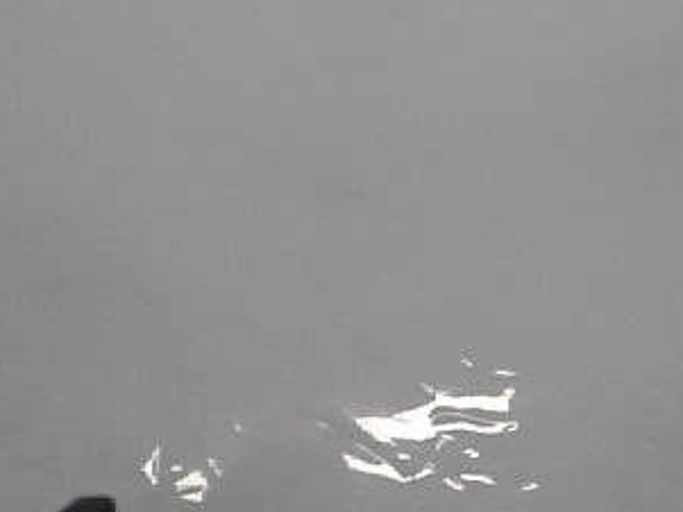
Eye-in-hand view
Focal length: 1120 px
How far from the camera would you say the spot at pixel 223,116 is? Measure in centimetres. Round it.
23
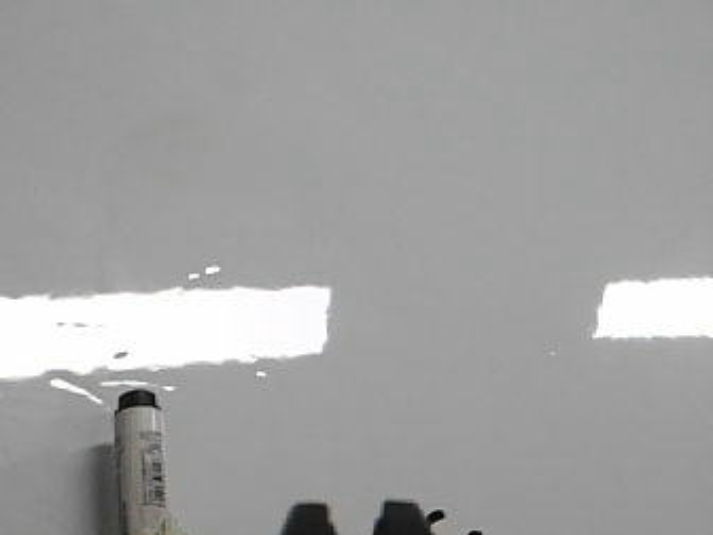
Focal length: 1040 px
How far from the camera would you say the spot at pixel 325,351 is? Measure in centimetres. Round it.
42
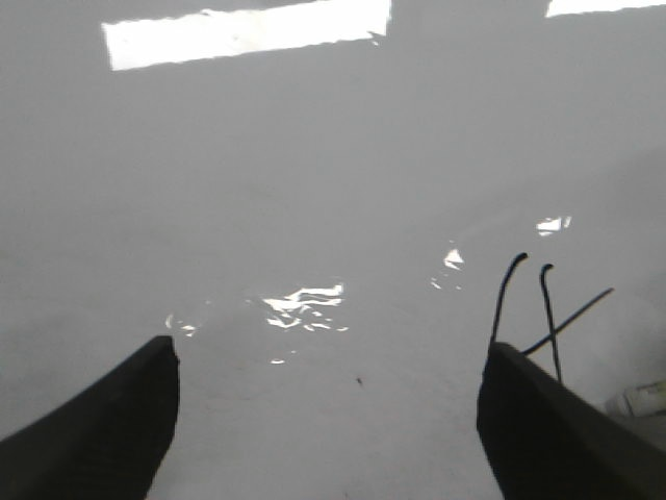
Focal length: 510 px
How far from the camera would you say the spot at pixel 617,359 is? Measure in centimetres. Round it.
29
